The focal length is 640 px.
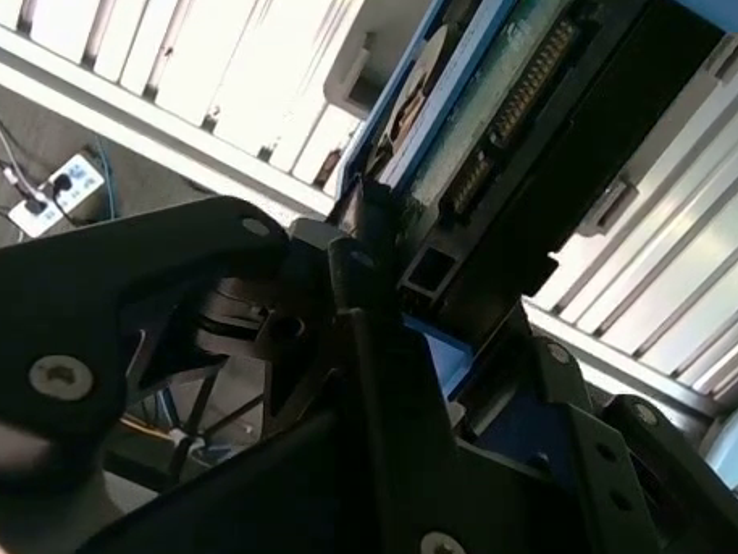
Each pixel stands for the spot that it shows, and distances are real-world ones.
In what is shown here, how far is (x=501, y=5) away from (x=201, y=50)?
308 millimetres

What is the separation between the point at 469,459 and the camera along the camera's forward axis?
0.288 feet

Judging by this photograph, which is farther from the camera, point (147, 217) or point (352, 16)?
point (352, 16)

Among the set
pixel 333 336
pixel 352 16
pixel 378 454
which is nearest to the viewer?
pixel 378 454

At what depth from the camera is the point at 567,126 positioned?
105mm

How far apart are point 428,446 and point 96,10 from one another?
392 mm

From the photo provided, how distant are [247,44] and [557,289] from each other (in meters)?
0.271

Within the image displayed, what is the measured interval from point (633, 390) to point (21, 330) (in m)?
0.514

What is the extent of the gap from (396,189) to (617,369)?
0.412m

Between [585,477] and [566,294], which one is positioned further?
[566,294]

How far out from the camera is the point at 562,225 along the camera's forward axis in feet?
0.371

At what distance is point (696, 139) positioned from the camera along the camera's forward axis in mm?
405

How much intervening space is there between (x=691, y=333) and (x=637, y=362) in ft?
0.151

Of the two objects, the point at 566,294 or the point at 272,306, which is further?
the point at 566,294

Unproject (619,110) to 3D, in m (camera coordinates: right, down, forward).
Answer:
(0.040, -0.027, 0.102)

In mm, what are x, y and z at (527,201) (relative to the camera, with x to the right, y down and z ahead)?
(28, -13, 111)

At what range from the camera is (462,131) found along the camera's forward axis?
0.411ft

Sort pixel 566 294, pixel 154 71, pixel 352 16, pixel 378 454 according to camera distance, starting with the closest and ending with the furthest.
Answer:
pixel 378 454, pixel 352 16, pixel 154 71, pixel 566 294

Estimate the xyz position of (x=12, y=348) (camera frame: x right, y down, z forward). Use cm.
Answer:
(-3.8, 0.8, 6.9)

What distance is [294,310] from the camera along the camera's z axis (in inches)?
4.35

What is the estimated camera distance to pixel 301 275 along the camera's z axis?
11.2 cm

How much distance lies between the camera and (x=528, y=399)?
111 millimetres

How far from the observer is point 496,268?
118mm
